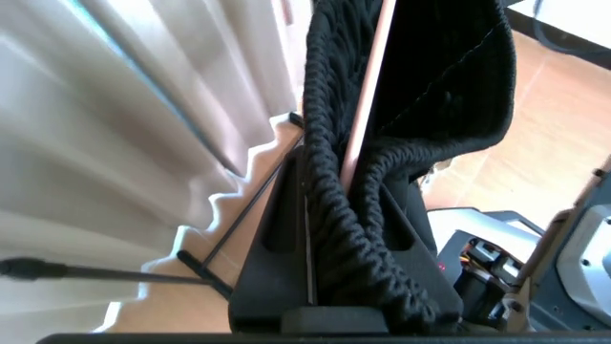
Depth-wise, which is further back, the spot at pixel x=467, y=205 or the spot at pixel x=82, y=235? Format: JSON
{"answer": "spot at pixel x=467, y=205"}
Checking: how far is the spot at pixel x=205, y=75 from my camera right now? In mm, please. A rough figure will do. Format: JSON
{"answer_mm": 888}
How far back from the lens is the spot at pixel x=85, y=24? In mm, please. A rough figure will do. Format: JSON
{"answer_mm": 514}
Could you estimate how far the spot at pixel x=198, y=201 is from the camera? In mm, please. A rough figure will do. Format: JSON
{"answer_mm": 1192}
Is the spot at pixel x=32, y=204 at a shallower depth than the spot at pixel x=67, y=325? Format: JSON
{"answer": true}
